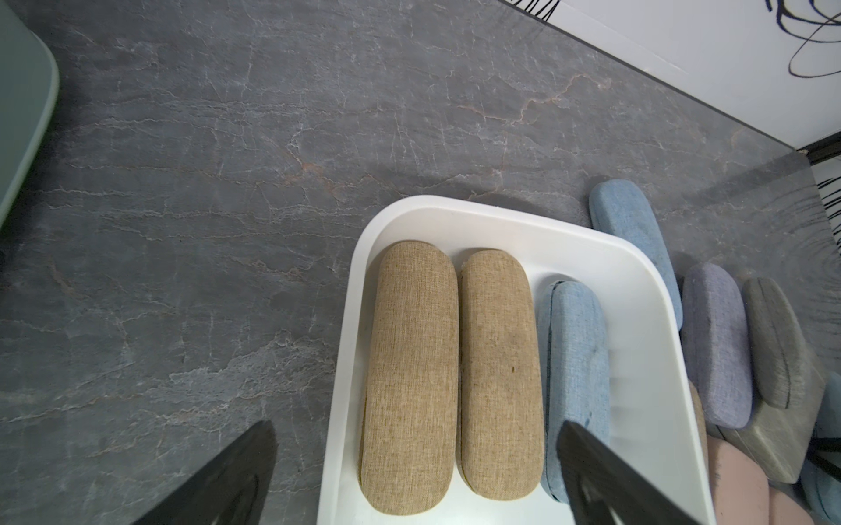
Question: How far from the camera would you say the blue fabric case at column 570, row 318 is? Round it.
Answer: 24 centimetres

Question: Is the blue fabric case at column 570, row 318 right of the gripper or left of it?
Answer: right

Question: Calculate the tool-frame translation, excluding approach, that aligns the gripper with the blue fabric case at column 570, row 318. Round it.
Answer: 12 centimetres to the right, 6 centimetres down

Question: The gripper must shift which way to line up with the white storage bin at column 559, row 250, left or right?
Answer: right

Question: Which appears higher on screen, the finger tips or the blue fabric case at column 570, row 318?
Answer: the blue fabric case at column 570, row 318

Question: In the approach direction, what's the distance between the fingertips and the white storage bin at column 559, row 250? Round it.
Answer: 15 centimetres

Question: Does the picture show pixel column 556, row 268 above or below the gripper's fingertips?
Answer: above

